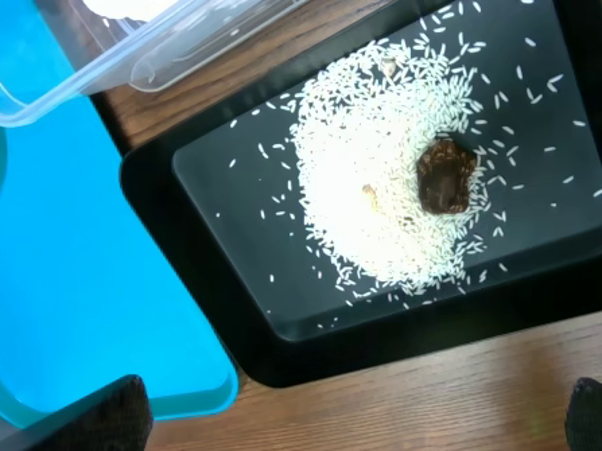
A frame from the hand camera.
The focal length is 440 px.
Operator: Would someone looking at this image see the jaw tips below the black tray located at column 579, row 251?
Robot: yes
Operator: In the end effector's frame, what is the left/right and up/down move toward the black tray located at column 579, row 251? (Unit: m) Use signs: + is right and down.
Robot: +0.135, +0.045
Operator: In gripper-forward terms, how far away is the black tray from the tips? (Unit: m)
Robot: 0.167
